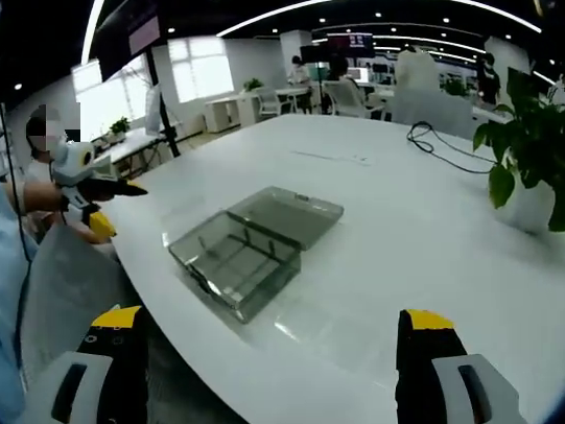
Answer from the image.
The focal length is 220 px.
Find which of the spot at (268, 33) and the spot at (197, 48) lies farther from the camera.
The spot at (268, 33).

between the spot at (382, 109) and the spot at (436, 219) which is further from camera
The spot at (382, 109).

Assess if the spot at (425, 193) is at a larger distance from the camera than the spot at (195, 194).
No.

